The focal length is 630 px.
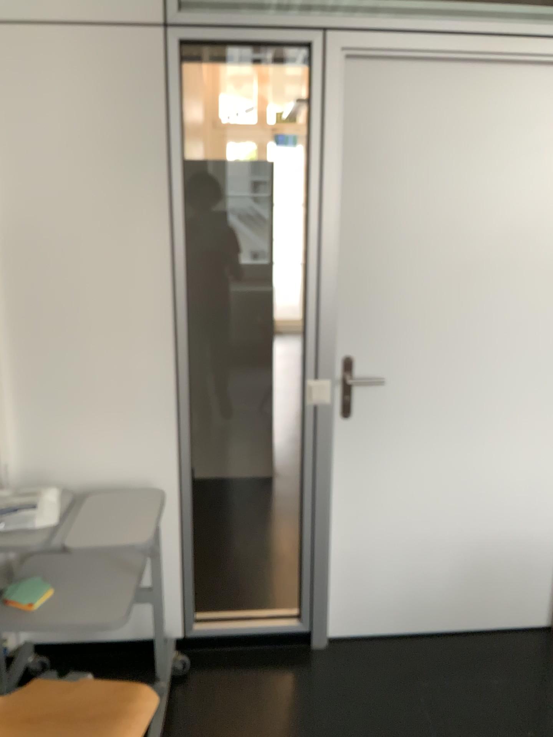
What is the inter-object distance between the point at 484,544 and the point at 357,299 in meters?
1.07

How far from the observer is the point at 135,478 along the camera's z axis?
215 cm

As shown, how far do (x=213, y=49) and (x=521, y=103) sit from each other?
0.99 m

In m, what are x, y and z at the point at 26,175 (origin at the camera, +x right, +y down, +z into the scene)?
(-0.76, -0.56, 1.90)

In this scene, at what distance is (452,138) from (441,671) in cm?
186

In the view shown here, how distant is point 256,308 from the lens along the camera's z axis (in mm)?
3658

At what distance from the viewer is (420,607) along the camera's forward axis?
7.95ft

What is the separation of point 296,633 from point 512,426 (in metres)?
1.12

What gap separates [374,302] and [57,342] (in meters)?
1.06

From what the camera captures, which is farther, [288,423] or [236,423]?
[288,423]

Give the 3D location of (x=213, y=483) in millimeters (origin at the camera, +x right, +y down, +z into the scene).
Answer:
(-376, 746, 3783)

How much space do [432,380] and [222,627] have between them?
123 cm

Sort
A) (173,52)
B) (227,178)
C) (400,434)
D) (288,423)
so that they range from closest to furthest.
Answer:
(173,52)
(400,434)
(227,178)
(288,423)

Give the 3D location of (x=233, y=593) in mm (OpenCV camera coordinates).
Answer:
(-178, 987, 2650)

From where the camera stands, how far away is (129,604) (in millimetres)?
1902

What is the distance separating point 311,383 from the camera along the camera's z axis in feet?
7.02

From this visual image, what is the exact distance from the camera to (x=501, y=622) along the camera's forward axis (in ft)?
8.10

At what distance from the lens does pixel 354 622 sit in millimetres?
2410

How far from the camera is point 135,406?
2.10m

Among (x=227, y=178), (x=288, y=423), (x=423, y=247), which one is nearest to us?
(x=423, y=247)

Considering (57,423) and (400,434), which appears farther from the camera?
(400,434)

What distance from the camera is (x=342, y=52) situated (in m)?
1.90

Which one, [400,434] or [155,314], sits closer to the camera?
[155,314]
